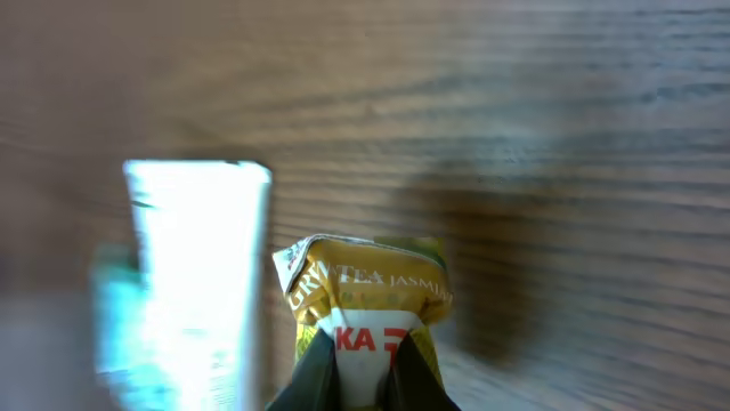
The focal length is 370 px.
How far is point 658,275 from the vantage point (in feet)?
0.418

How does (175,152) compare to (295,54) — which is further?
(175,152)

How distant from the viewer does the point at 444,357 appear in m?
0.175

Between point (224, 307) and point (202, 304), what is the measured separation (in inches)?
0.46

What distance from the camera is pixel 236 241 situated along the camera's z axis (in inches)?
7.90

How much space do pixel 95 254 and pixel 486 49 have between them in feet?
1.140

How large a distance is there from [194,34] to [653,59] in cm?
21.6

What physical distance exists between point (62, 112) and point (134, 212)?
11.1 centimetres

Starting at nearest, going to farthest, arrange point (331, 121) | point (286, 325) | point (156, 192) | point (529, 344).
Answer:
point (529, 344)
point (331, 121)
point (156, 192)
point (286, 325)

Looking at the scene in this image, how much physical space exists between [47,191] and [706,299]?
0.461 metres

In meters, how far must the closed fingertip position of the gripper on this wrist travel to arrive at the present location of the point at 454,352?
0.094

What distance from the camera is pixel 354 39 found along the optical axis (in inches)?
6.45

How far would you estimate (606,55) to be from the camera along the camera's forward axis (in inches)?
4.81

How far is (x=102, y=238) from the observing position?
30.6 centimetres

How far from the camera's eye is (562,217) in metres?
0.138

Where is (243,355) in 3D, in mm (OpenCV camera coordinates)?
(-70, 89, 217)

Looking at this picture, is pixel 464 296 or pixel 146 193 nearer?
pixel 464 296

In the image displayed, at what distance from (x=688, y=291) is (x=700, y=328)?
1.3 centimetres

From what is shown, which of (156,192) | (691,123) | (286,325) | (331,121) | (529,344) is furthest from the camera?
(286,325)

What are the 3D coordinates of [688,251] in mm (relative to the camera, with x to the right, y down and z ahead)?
(109, 16, 122)

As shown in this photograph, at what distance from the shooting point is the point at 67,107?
0.292 meters

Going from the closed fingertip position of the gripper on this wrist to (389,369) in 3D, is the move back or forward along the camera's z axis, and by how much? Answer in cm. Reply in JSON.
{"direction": "back", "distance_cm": 2.1}

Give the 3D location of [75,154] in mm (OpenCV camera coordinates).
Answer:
(-235, -40, 301)

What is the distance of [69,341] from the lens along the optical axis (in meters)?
0.387

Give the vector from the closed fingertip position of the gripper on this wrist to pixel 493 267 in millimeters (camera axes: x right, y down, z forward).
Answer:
(55, -8, 60)

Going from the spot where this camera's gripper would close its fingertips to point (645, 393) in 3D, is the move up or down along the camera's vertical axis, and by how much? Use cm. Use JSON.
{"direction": "down", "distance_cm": 3.6}

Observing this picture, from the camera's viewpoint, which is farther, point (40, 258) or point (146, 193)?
point (40, 258)
